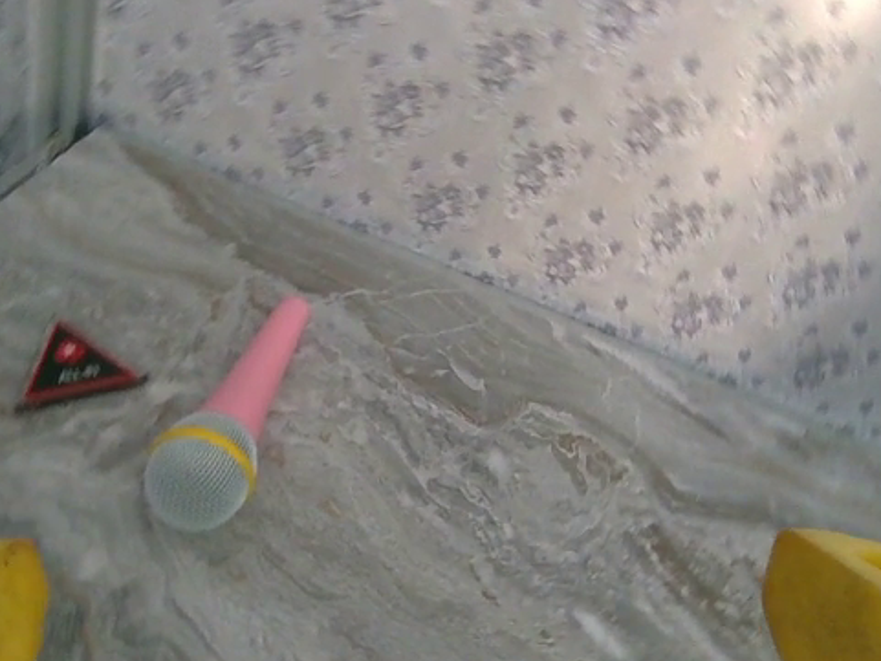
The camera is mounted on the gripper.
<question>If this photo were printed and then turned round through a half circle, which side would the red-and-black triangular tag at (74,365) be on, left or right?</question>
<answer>Right</answer>
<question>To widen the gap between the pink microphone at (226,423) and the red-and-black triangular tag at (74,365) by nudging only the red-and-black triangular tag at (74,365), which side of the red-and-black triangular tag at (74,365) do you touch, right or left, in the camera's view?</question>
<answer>Right</answer>
